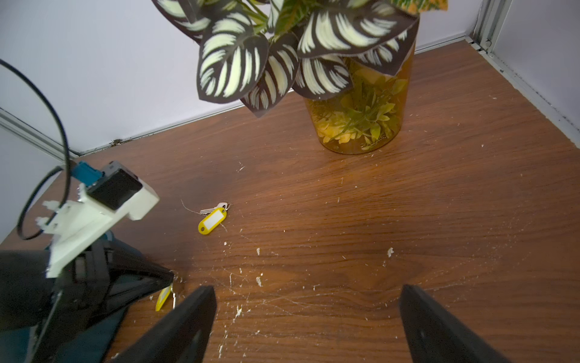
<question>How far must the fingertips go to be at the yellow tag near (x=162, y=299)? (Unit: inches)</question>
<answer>It measures 10.9in.</answer>
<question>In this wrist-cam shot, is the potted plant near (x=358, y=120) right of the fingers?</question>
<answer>Yep.</answer>
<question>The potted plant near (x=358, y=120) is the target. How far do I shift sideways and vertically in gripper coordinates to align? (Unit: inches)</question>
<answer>It's 2.8in to the right and 1.4in up in the gripper's frame.</answer>
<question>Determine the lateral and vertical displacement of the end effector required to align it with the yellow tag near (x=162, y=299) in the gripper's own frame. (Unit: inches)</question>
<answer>The alignment correction needed for the yellow tag near (x=162, y=299) in the gripper frame is 7.5in to the left and 6.4in down.</answer>
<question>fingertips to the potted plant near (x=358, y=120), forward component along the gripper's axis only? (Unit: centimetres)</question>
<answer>21.6cm ahead.</answer>
